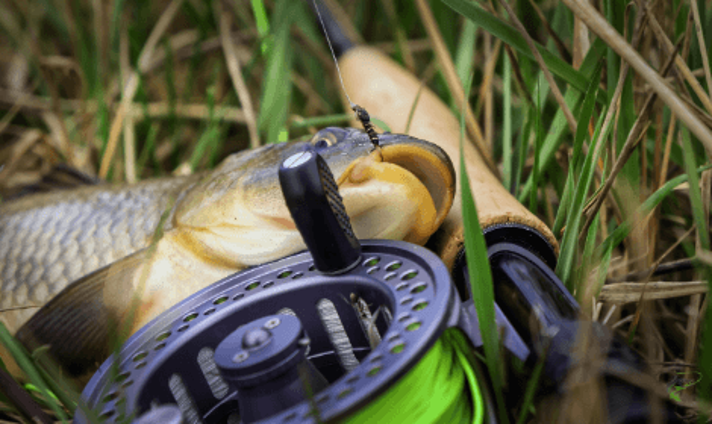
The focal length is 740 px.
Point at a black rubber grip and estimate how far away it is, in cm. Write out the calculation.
Location: (318, 212)
Endpoints: (294, 155), (344, 271)
Size in pixels = sqrt((344 - 294)**2 + (271 - 155)**2) = 126 px
True size ~ 2.5 cm
Depth = focal length * true size / size in pixels = 740 * 2.5 / 126 = 14.7 cm
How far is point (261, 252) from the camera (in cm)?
17.5
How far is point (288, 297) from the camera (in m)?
0.152
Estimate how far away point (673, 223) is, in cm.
21.2
